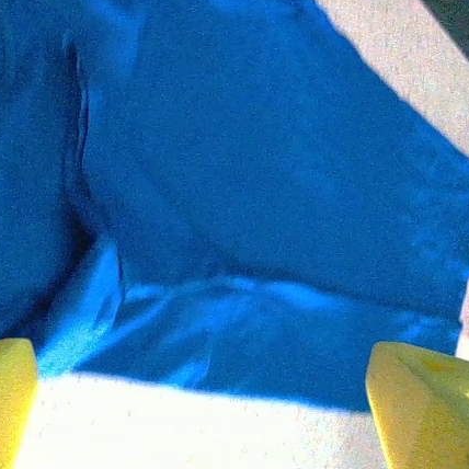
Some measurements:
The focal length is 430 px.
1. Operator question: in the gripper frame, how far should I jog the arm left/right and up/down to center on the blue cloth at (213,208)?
You'd move 1 cm right and 9 cm down.
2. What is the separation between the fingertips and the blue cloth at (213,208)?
I'd put it at 26 cm.
